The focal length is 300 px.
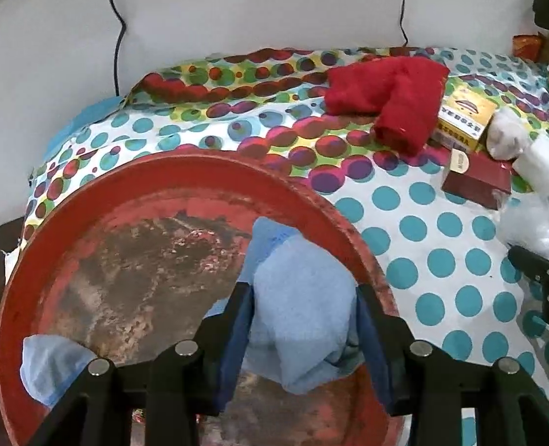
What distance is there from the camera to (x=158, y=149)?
28.5 cm

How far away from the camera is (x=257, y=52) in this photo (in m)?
0.351

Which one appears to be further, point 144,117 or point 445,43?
point 445,43

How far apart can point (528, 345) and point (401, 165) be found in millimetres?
198

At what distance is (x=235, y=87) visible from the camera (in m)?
0.353

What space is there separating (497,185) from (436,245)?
0.255 feet

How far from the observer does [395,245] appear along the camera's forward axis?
0.722 feet

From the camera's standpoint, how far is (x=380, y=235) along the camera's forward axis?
226mm

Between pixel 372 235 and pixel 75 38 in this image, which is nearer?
pixel 372 235

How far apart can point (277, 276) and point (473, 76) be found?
1.381 feet

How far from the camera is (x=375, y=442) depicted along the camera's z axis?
0.420 feet

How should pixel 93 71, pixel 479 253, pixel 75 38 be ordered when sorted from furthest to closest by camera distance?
1. pixel 93 71
2. pixel 75 38
3. pixel 479 253

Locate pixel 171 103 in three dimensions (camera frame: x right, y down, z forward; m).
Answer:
(-0.132, -0.148, 0.345)

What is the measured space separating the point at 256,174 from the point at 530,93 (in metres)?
0.434

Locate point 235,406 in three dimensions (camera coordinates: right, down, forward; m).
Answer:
(-0.028, 0.122, 0.174)

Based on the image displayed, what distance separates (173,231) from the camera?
250mm

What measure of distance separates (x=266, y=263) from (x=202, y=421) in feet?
0.453

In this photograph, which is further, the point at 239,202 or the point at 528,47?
the point at 528,47

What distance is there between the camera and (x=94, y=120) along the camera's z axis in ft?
1.020

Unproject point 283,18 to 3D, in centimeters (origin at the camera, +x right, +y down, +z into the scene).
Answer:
(0.6, -25.4, 31.5)

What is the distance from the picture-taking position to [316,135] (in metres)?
0.291

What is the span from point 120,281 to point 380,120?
0.265 meters

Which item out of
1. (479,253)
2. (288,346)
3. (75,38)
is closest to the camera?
(288,346)
